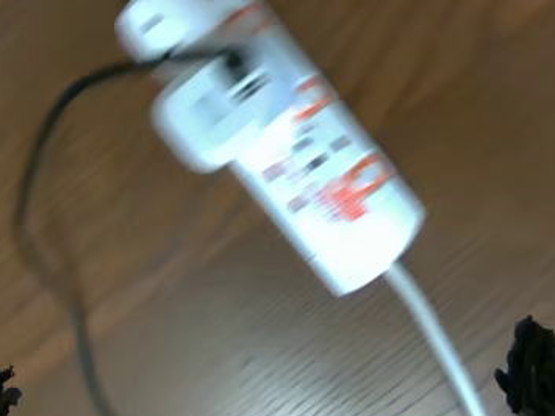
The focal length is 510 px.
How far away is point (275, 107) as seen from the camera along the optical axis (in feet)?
0.85

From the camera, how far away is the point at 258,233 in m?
0.31

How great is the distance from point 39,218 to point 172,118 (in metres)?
0.12

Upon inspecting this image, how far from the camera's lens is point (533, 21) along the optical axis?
12.01 inches

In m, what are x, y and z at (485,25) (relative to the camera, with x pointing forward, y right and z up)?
(0.305, 0.121, 0.106)

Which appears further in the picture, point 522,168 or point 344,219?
point 522,168

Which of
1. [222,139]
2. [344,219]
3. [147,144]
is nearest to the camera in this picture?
[222,139]

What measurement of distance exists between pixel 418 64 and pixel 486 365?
18.5 cm

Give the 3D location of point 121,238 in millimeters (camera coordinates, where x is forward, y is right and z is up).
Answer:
(311, -98, -19)

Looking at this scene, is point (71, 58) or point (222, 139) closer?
point (222, 139)

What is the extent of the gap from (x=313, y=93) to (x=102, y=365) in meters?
0.21

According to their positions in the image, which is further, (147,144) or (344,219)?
(147,144)

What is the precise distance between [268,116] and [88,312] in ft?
0.56

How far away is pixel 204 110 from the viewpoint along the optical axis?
251 mm

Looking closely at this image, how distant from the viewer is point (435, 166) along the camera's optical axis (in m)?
0.31

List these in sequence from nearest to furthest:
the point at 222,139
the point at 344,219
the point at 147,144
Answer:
the point at 222,139
the point at 344,219
the point at 147,144

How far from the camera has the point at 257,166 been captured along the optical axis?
282 mm

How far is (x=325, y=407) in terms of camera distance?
1.048 ft

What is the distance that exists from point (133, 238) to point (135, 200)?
0.02 metres

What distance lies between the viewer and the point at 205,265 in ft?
1.02

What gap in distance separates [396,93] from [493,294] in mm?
134

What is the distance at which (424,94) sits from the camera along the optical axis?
30.7 cm

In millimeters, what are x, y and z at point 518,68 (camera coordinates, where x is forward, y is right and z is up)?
(307, 140, 82)
